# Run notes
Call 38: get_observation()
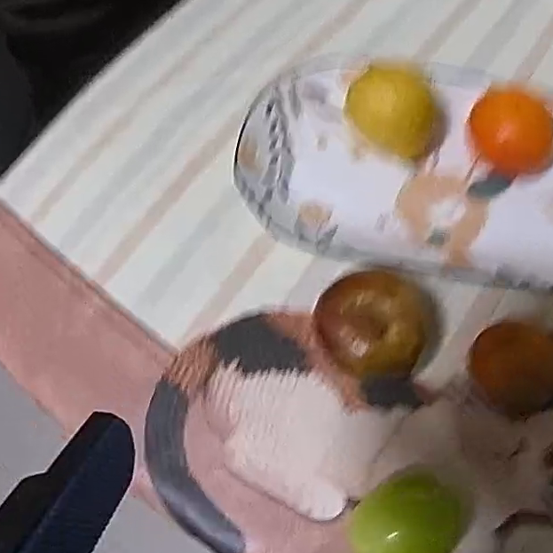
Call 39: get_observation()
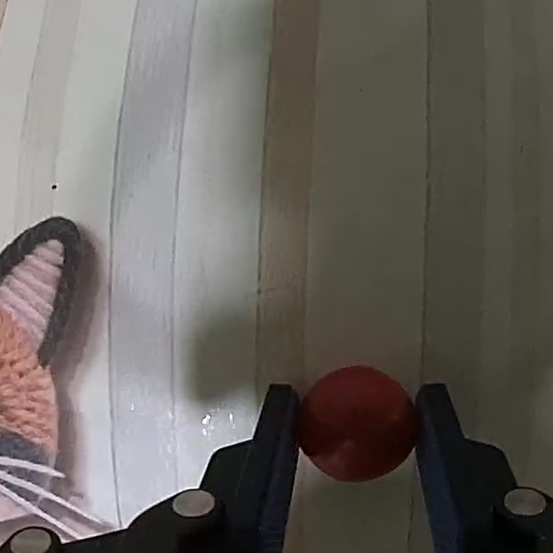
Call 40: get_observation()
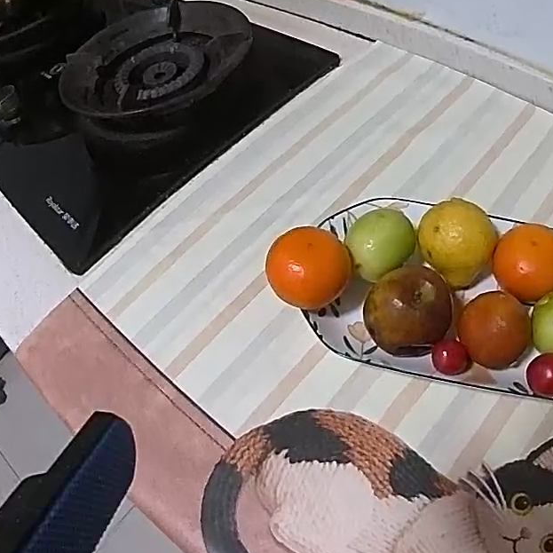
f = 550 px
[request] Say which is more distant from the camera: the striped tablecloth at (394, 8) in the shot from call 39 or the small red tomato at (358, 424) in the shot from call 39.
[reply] The striped tablecloth
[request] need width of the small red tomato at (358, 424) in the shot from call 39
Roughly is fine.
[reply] Around 3 centimetres
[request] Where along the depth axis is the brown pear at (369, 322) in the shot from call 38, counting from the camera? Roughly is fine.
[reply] Around 28 centimetres
